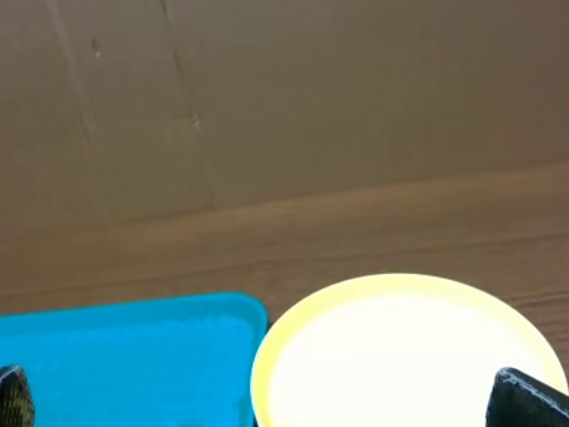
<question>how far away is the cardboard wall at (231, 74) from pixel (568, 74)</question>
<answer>Estimated: 15.1 inches.</answer>
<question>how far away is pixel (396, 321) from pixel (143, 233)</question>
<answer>Estimated: 15.0 inches.</answer>
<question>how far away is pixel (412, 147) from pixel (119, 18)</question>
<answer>Estimated: 15.3 inches.</answer>
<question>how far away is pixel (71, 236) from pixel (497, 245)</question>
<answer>Estimated: 21.2 inches.</answer>
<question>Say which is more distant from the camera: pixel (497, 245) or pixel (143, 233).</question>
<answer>Pixel (143, 233), I'd say.</answer>
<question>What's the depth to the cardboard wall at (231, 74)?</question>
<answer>22.8 inches or so.</answer>
